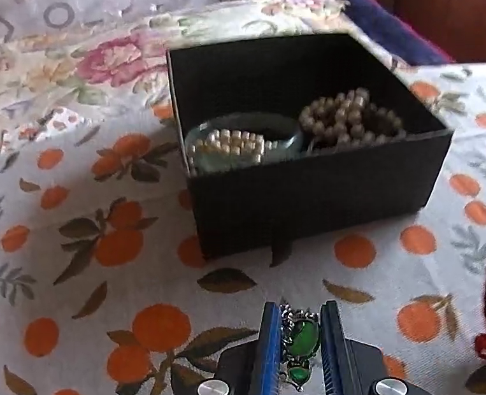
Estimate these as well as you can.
**i need the depth for the spot at (462, 221)
I need it in m.**
0.199

**i need the depth for the orange-print cloth at pixel (461, 250)
I need it in m.**
0.185

**i need the depth for the spot at (255, 226)
I need it in m.**
0.180

**i need the depth for the spot at (90, 10)
I need it in m.**
1.707

**i need the depth for the spot at (398, 237)
I need it in m.**
0.195

**i need the depth for the spot at (92, 82)
I need it in m.**
0.905

**i need the depth for the spot at (35, 257)
I need it in m.**
0.198

